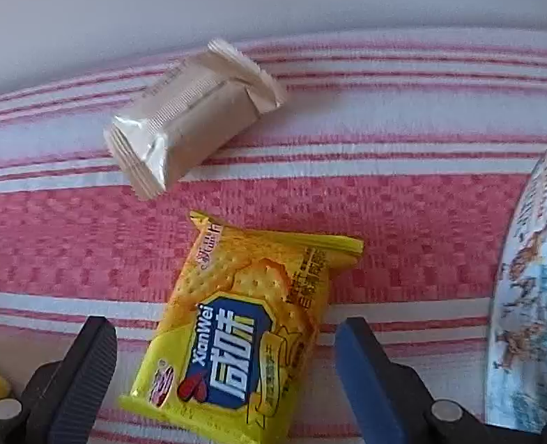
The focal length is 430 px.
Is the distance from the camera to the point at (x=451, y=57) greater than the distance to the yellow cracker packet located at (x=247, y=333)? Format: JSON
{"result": true}

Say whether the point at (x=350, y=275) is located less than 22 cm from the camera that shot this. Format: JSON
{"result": true}

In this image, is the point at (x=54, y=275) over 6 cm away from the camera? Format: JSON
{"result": true}

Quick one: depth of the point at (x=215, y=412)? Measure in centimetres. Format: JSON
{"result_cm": 11.2}

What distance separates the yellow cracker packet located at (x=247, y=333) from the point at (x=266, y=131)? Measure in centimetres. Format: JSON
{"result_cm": 8.2}

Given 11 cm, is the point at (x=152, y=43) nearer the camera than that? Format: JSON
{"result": false}

